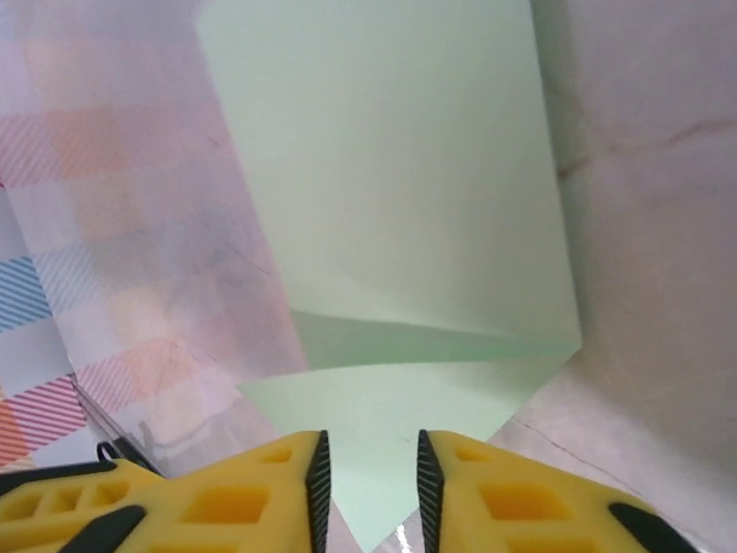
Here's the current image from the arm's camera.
How far into the scene is the surface at (398, 409), counting from the camera, in inches? No need to be exact.

Around 6 in.

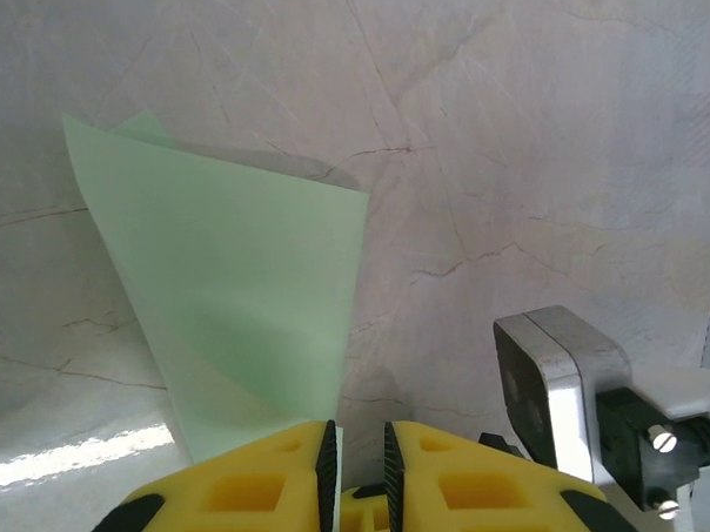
How far into the scene is the surface at (143, 429), counting from the camera, in inches? No need to be exact.

Around 5 in.

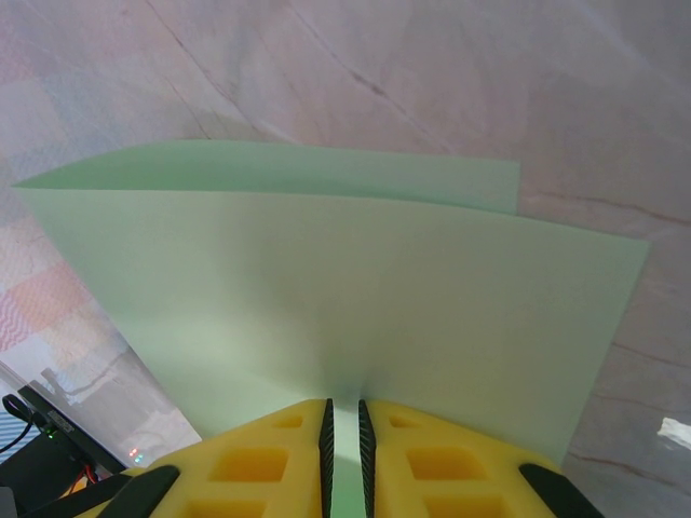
How far into the scene is the surface at (119, 99), counting from the camera, in inches? No need to be exact.

Around 3 in.

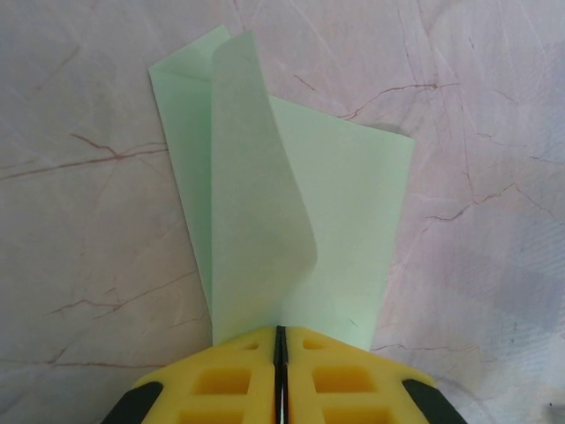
How far into the scene is the surface at (478, 297), counting from the camera, in inches? No need to be exact.

Around 7 in.

